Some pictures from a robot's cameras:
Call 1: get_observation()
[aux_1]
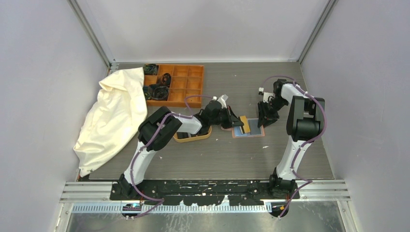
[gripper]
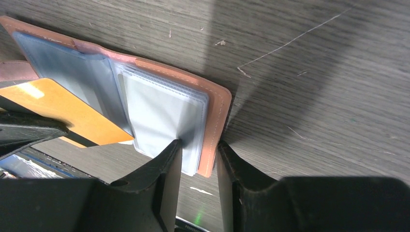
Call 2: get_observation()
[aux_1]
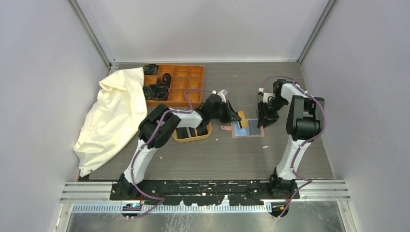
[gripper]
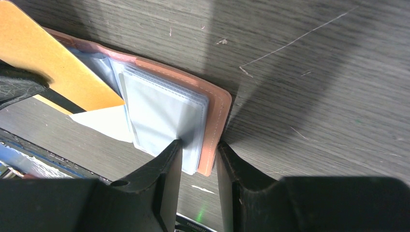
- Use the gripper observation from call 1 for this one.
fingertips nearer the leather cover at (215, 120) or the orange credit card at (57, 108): leather cover
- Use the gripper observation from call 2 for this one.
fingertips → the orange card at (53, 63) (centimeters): 10
